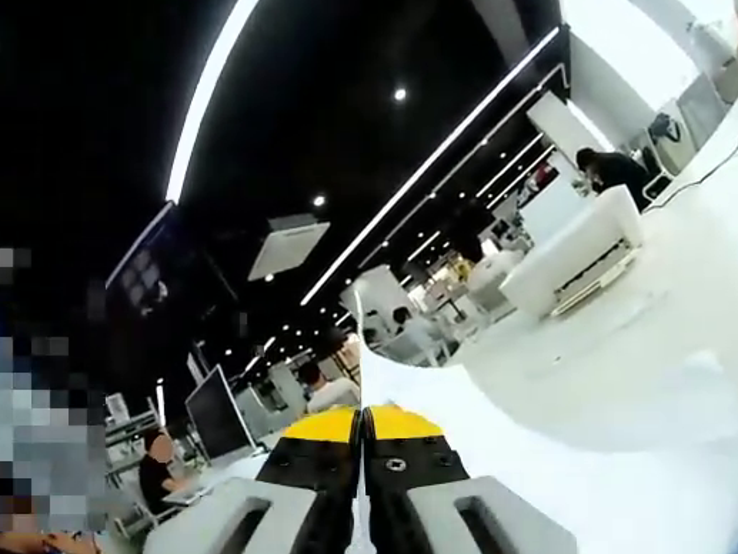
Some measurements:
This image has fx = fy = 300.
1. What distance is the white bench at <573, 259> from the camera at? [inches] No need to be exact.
24 in
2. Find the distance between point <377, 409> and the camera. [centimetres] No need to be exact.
11 cm
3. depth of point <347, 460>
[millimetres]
75 mm
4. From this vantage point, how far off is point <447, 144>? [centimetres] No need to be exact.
387 cm
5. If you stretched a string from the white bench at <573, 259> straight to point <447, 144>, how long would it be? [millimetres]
3774 mm
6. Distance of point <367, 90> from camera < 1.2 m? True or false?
false
